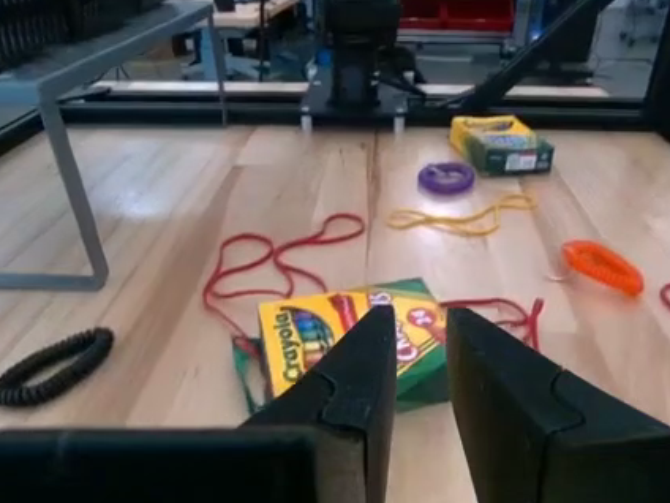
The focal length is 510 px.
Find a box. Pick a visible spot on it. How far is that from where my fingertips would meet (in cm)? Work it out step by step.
Where the fingertips would meet: pixel (422, 333), depth: about 11.0 cm
Box: pixel (492, 141), depth: about 49.5 cm
Forward = object depth - fingertip depth = 49.5 - 11.0 = 38.5 cm
Right of the fingertips: about 10.3 cm
Down from the fingertips: about -11.8 cm
Distance = sqrt(forward^2 + right^2 + down^2) = sqrt(38.5^2 + 10.3^2 + (-11.8)^2) = 41.6 cm
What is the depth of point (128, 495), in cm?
3.6
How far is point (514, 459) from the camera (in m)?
0.069
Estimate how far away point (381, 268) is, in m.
0.364
